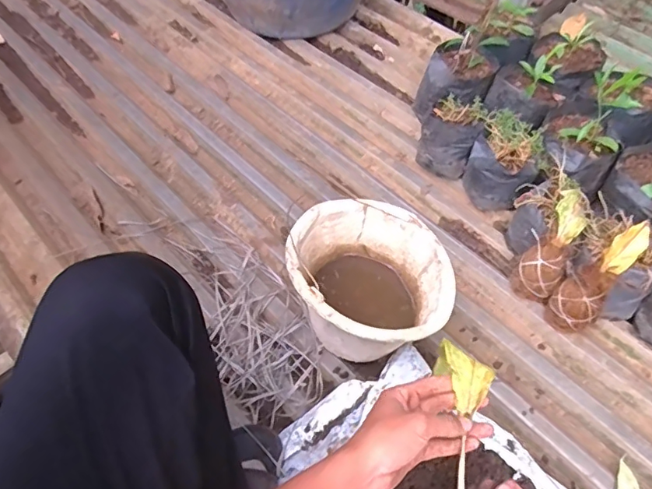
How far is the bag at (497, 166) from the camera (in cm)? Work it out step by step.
Edge pixels: (526, 122), (479, 210)
Actual size ≈ 19.4 cm
Size in the image = √((526 − 479)² + (210 − 122)²) = 100 px
Focal length ≈ 500 px
Depth = focal length × actual size ÷ size in the image = 500 × 19.4 ÷ 100 = 97.0 cm
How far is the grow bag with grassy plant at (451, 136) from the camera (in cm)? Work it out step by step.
Edge pixels: (477, 97), (440, 176)
Actual size ≈ 18.1 cm
Size in the image = √((477 − 440)² + (176 − 97)²) = 87 px
Depth = focal length × actual size ÷ size in the image = 500 × 18.1 ÷ 87 = 104.0 cm
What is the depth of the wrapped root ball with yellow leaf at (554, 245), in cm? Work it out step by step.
Edge pixels: (582, 193), (518, 295)
Actual size ≈ 20.4 cm
Size in the image = √((582 − 518)² + (295 − 193)²) = 120 px
Depth = focal length × actual size ÷ size in the image = 500 × 20.4 ÷ 120 = 85.0 cm
